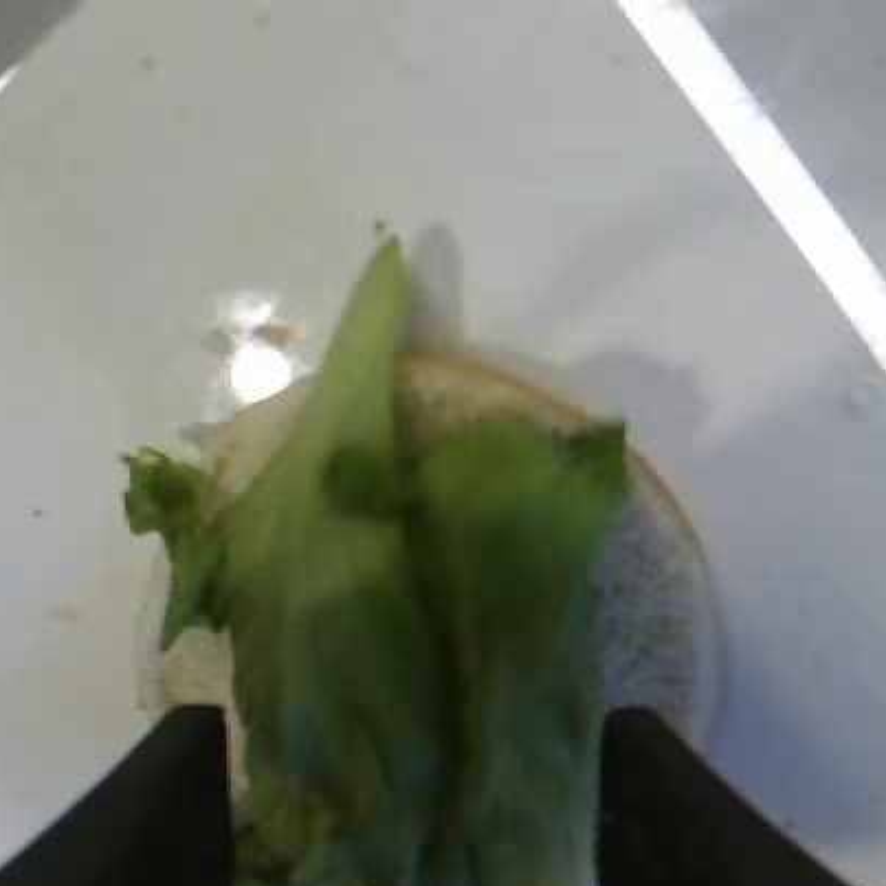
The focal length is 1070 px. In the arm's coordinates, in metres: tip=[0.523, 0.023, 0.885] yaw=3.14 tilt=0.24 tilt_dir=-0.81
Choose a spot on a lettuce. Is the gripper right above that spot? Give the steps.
Lettuce: pixel (412, 662)
Where the gripper would land: (428, 753)
Offset right in the picture ~ -0.003 m
Offset up in the picture ~ 0.009 m
Picture right, in the arm's axes = (cos(yaw), sin(yaw)) = (cos(3.14), sin(3.14)) = (-1.000, 0.002)
Picture up, in the arm's axes = (-sin(yaw), cos(yaw)) = (-0.002, -1.000)
Move = offset right * picture right + offset up * picture up = -0.003 * (-1.000, 0.002) + 0.009 * (-0.002, -1.000) = (0.003, -0.009) m
Target = tip + move = (0.523, 0.023) + (0.003, -0.009) = (0.526, 0.014) m
Length of the move = sqrt(0.003**2 + (-0.009)**2) = 0.009 m
Lined up (within 0.02 m)? 0.009 < 0.02, so yes
